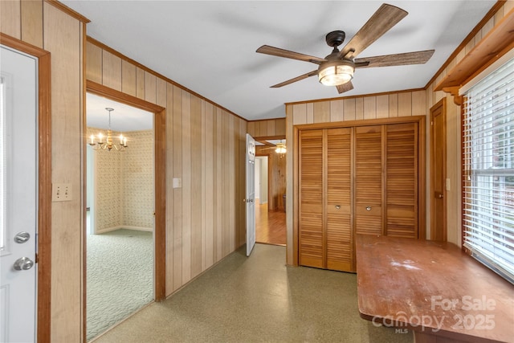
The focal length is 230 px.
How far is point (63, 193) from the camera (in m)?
1.398
